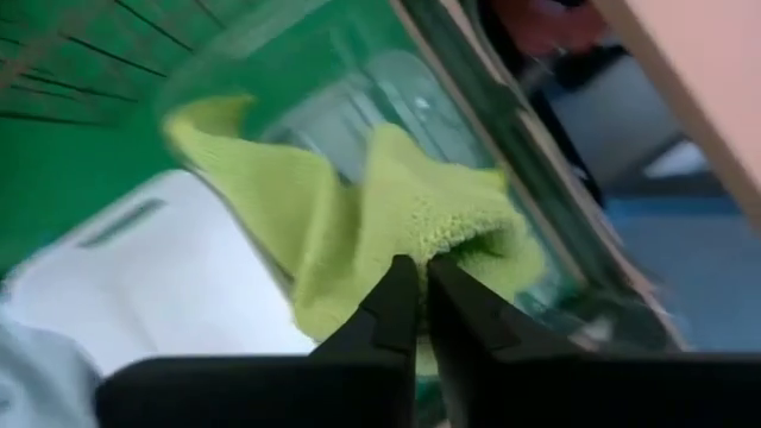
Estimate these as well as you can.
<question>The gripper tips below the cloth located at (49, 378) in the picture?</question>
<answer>No.</answer>
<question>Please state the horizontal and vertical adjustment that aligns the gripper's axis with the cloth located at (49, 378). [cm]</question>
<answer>The alignment correction needed for the cloth located at (49, 378) in gripper coordinates is 25.9cm left and 16.1cm down.</answer>
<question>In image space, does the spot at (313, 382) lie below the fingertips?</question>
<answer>Yes.</answer>
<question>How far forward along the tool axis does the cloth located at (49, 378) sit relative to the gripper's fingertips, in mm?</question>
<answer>Along the gripper's pointing direction, the cloth located at (49, 378) lies ahead of the fingertips by 130mm.</answer>
